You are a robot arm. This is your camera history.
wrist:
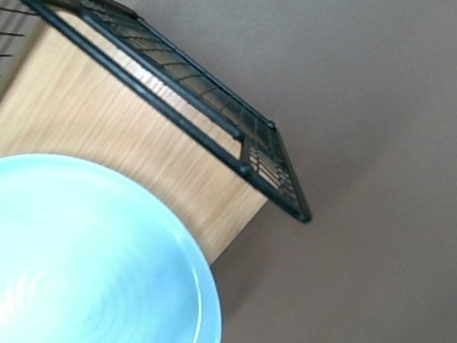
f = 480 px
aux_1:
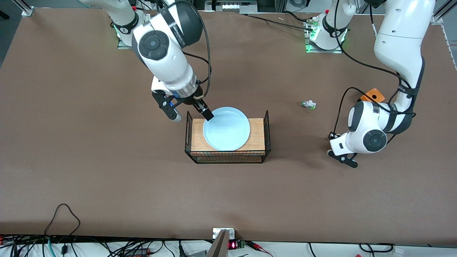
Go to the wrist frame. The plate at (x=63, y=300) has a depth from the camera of 26 centimeters.
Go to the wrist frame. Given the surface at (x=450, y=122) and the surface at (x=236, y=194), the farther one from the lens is the surface at (x=450, y=122).
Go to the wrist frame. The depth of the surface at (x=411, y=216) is 42 centimeters.
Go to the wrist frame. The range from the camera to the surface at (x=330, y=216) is 42 centimeters.
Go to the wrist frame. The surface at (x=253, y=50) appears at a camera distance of 39 centimeters.
